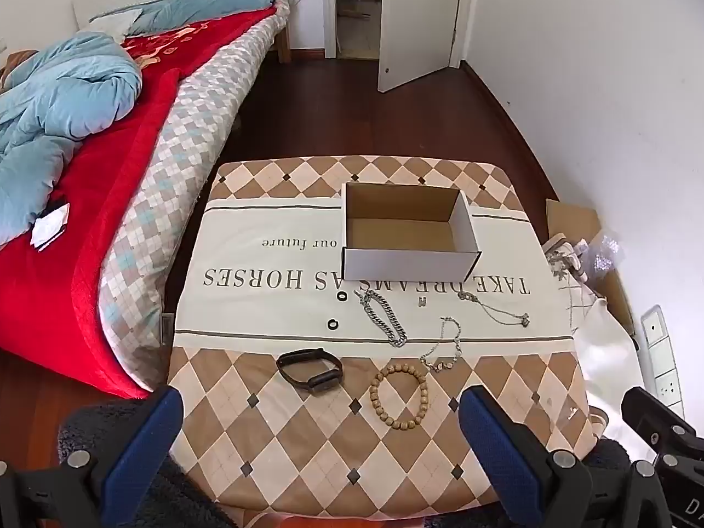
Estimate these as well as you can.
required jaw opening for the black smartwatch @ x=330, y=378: 7.4 centimetres
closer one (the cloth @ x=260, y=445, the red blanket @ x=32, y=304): The cloth
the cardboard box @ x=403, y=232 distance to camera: 49.8 centimetres
